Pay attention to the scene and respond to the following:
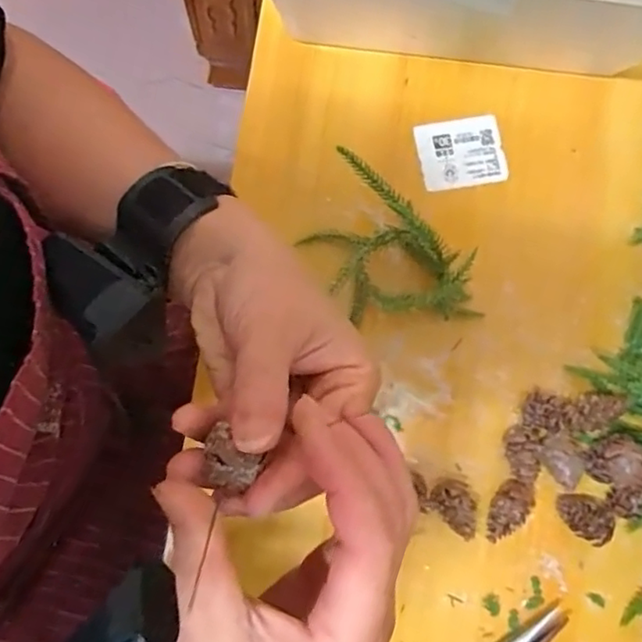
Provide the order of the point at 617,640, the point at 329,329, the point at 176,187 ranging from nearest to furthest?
1. the point at 329,329
2. the point at 176,187
3. the point at 617,640

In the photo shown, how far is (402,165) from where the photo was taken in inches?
16.75

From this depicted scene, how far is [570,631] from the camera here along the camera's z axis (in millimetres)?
375

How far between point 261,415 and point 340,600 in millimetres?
60

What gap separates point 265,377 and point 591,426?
25.3 centimetres

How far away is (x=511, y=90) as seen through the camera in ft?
1.436

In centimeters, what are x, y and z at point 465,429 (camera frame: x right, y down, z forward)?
(9.2, 6.9, 39.3)

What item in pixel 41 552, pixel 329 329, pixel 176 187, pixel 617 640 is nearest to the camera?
pixel 329 329

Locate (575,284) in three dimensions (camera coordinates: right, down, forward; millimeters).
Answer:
(171, -24, 413)

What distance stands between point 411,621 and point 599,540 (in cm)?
12.4

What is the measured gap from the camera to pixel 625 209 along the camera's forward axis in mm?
427

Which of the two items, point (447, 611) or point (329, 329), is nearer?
point (329, 329)

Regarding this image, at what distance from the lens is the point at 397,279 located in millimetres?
408

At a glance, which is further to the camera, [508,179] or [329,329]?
[508,179]

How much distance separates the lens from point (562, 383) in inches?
15.78

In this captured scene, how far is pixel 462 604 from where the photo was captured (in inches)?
14.78

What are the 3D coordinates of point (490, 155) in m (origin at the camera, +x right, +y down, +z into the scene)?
(0.118, -0.115, 0.427)

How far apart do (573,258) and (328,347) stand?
252mm

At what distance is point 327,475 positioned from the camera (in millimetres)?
180

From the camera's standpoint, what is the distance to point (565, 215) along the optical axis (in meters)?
0.424

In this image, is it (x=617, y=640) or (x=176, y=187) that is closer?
(x=176, y=187)

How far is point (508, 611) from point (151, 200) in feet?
1.030

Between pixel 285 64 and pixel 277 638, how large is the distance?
14.19 inches
